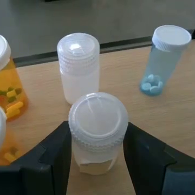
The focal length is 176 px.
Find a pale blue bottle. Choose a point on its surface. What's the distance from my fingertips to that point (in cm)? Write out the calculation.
Where the fingertips would meet: at (97, 129), depth ≈ 11.0 cm
Pale blue bottle: at (163, 60), depth ≈ 13.9 cm
Ahead = object depth − fingertip depth = 13.9 − 11.0 = 2.9 cm
Right of the fingertips ≈ 5.6 cm
Down from the fingertips ≈ -5.0 cm
Straight-line distance = √(ahead² + right² + down²) = √(2.9² + 5.6² + (-5.0)²) = 8.0 cm
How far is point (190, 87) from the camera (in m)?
0.178
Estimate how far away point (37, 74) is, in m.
0.198
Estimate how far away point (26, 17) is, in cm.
202.0
